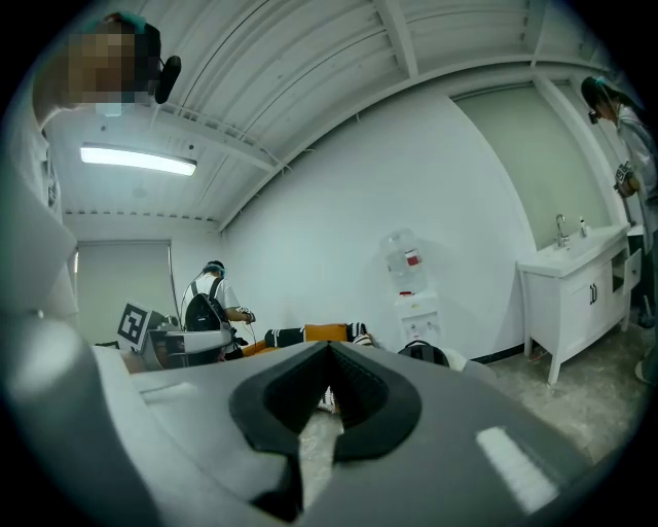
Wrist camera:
The real-world distance between the spot at pixel x=207, y=359 and the spot at pixel x=398, y=161 is approximately 1.7 metres.
The real-world distance between the spot at pixel x=399, y=128 and the spot at pixel x=234, y=168 is approximately 2.1 metres.
The real-world distance between the spot at pixel x=190, y=194 and the spot at pixel x=290, y=334 is approximately 2.6 metres.
